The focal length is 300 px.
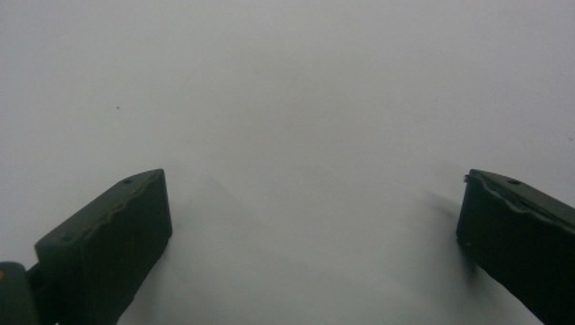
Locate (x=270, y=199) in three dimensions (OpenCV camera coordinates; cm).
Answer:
(-0.5, 1.3, 10.2)

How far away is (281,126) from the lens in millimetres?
115

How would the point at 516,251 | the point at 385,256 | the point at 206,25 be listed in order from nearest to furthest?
the point at 516,251
the point at 385,256
the point at 206,25

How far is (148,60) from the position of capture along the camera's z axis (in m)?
0.13

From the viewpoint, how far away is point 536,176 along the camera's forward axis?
0.10m

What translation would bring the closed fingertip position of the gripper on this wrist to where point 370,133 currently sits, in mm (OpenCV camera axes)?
(24, -20, 1)

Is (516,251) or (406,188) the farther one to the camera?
(406,188)

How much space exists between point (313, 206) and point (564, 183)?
0.297ft

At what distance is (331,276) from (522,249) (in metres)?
0.05

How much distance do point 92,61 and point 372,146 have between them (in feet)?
0.41

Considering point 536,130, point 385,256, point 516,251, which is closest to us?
point 516,251

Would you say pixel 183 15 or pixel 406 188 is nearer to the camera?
pixel 406 188

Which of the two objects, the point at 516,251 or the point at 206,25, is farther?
the point at 206,25

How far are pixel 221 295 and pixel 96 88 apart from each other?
10.0 centimetres

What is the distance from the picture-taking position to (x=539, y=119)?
0.12 metres

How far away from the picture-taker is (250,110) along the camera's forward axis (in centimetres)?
11.8

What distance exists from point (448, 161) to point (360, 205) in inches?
1.51

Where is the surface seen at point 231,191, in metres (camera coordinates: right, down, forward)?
(-0.019, 0.010, 0.103)

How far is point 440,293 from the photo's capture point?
8.9 cm

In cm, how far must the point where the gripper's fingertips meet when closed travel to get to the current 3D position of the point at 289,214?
1.8

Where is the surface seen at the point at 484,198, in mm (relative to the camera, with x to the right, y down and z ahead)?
(51, 9, 74)

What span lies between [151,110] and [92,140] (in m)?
0.02

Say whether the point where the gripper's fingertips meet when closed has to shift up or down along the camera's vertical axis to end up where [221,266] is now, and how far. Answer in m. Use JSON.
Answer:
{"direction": "down", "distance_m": 0.024}

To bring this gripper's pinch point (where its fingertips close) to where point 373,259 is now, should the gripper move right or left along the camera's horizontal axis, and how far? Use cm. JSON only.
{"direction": "right", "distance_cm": 1.9}

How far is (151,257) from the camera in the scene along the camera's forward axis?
7.8 cm

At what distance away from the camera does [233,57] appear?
5.15 inches

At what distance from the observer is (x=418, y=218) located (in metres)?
0.10
